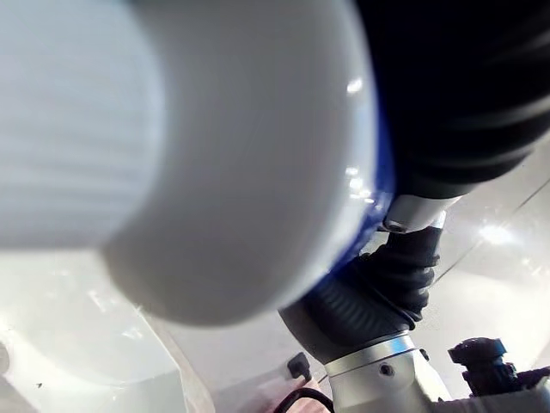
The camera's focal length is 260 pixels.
Input: If you measured from the camera, how much farther would point column 332, row 312 be than point column 53, row 157 (centimeters)? Tell me briefly.
Output: I'd say 10.4 centimetres.
Input: Please determine how far apart point column 94, row 345 and point column 338, row 231 are. I need it in centimeters. Tell me briefly.
Output: approx 47.0 centimetres
Input: Point column 94, row 345 is how far from the camera (centimeters)? Tell me briefly.
Output: 39.3 centimetres or so.
Input: Report the depth value at point column 338, row 231. I need it in centimeters. Tell me briefly.
Output: Looks like 9.1 centimetres.
Input: Checking: how far is point column 240, row 123 from my camera right now (centimeters)? Tell me briefly.
Output: Somewhere near 8.0 centimetres.
